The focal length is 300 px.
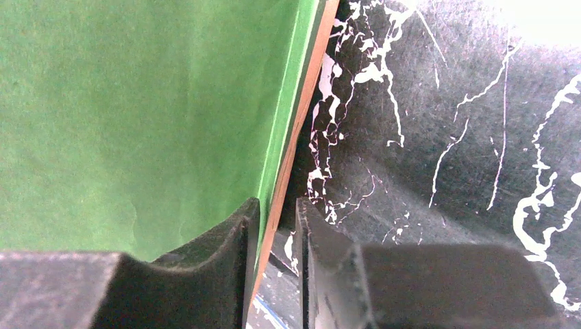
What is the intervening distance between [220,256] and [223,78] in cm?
11.4

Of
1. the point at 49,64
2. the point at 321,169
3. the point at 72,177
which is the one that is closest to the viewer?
the point at 49,64

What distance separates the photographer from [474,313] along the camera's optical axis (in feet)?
0.096

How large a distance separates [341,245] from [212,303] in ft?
0.127

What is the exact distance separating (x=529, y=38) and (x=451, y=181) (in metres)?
0.074

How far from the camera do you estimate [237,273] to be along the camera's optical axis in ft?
0.316

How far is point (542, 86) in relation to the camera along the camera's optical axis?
126mm

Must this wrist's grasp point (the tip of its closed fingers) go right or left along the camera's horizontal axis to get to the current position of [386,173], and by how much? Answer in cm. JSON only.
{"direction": "right", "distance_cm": 6.8}

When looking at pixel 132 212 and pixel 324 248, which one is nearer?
pixel 324 248

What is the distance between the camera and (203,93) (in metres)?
0.159

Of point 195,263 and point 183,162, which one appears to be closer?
point 195,263

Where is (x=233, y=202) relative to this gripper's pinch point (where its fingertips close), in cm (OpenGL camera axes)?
(-3.0, -0.6, -4.9)

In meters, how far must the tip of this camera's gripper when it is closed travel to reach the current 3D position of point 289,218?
0.120

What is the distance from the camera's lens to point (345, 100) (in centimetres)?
19.5

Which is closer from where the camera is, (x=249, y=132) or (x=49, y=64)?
(x=49, y=64)

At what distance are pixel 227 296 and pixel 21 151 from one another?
116mm

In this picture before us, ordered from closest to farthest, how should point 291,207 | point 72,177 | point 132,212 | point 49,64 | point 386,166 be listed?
point 49,64 < point 72,177 < point 132,212 < point 386,166 < point 291,207

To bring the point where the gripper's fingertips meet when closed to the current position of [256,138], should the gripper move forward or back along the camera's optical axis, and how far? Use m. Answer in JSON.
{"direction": "forward", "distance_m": 0.037}

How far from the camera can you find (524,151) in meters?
0.136

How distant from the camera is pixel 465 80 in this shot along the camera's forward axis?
14.5 centimetres

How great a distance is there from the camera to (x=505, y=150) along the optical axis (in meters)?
0.141

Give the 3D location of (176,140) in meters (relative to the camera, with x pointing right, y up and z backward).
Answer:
(-0.062, 0.015, -0.161)

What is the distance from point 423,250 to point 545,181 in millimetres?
142

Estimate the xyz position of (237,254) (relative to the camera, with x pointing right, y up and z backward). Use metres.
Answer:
(-0.017, -0.028, -0.096)

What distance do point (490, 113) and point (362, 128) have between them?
0.231 feet

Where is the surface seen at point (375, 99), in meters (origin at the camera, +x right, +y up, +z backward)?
(0.052, 0.041, -0.181)

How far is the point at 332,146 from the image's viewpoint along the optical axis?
212 mm
